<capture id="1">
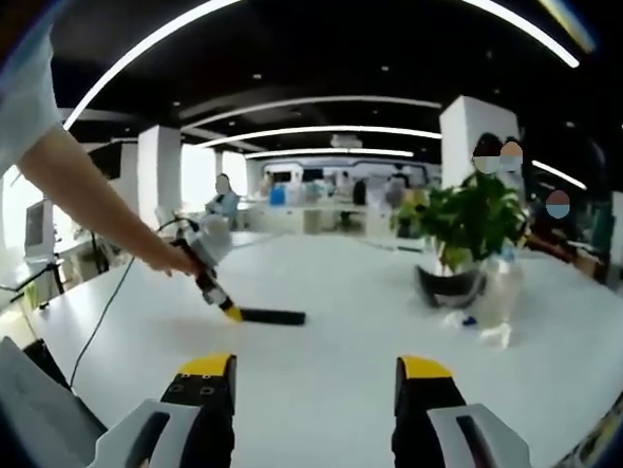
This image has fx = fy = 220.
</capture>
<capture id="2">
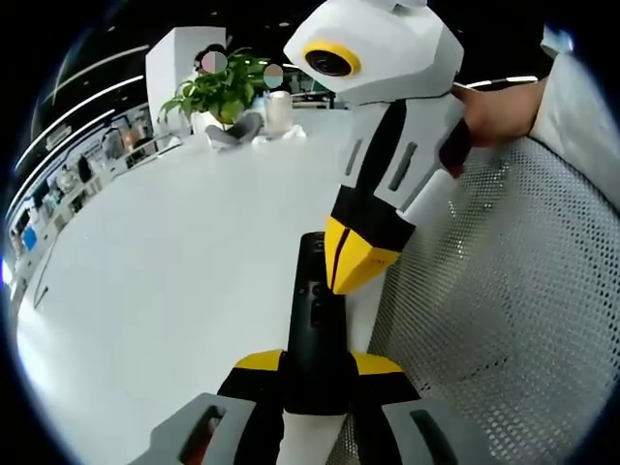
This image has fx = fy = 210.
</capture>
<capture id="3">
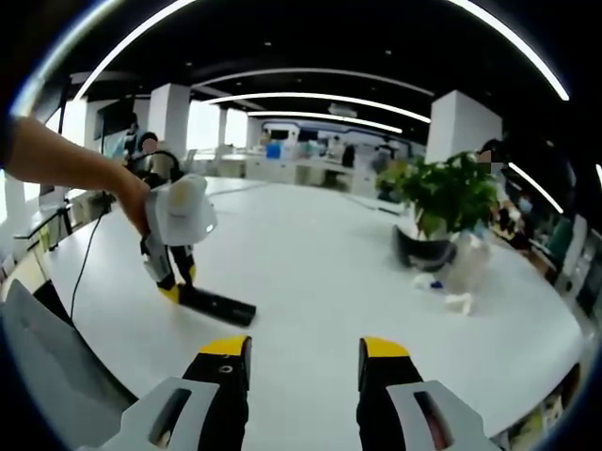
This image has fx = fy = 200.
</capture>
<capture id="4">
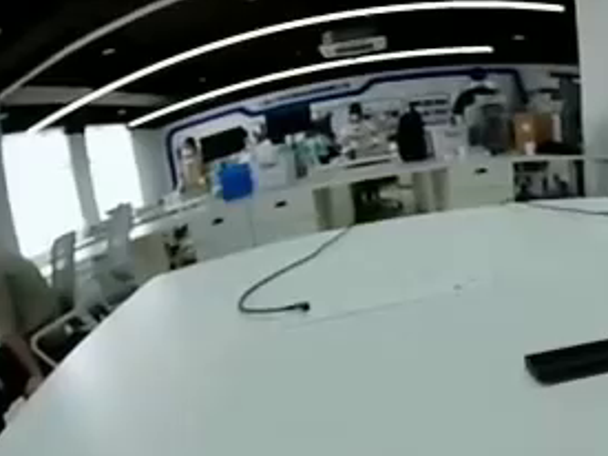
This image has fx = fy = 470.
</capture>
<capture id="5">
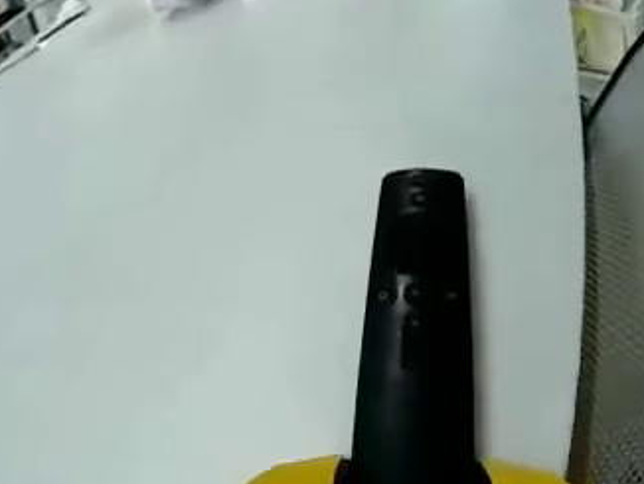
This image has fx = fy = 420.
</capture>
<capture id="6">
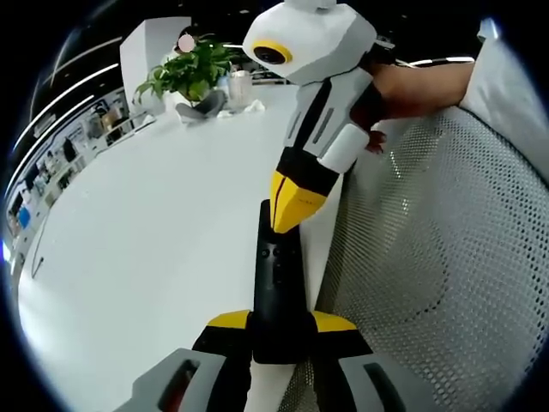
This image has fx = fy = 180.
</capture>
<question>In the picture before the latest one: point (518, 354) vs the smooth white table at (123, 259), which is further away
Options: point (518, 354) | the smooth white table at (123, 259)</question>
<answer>the smooth white table at (123, 259)</answer>
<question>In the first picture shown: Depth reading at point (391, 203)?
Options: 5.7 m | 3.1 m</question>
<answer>3.1 m</answer>
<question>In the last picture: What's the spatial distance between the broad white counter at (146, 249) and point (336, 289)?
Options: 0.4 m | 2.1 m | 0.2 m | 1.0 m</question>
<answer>0.2 m</answer>
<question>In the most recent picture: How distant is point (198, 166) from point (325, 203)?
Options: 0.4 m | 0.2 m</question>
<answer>0.2 m</answer>
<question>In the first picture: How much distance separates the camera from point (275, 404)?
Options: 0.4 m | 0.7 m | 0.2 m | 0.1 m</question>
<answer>0.2 m</answer>
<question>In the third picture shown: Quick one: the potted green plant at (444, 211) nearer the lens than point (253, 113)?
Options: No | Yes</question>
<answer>Yes</answer>
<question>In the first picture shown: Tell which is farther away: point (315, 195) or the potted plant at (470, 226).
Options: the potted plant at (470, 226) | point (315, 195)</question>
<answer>point (315, 195)</answer>
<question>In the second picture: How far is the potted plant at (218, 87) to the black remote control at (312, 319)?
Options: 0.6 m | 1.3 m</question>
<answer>0.6 m</answer>
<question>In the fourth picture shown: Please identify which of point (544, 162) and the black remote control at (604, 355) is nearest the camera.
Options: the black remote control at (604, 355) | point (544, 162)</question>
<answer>the black remote control at (604, 355)</answer>
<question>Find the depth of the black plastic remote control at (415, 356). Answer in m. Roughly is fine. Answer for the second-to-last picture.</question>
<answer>0.1 m</answer>
